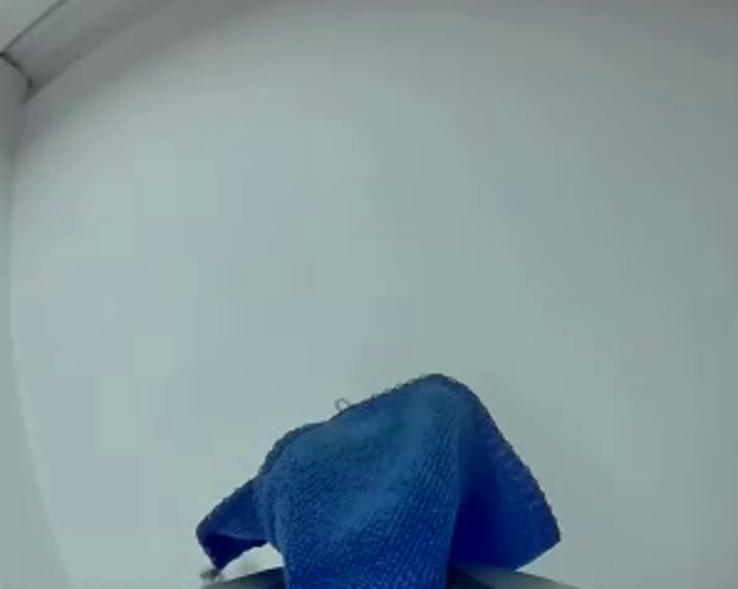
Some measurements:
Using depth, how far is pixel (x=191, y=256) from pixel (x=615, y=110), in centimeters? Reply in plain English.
Measured point to point, pixel (x=191, y=256) and pixel (x=615, y=110) are 130.5 centimeters apart.
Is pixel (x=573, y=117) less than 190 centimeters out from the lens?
Yes
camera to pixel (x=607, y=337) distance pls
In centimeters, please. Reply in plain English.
Pixel (x=607, y=337) is at a depth of 81.6 centimeters.
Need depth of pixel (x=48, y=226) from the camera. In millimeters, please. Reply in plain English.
From the lens, pixel (x=48, y=226) is about 1115 millimeters away.
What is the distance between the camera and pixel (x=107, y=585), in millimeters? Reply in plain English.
In this image, the depth of pixel (x=107, y=585) is roughly 773 millimeters.
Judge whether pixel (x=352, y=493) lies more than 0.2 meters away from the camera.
No
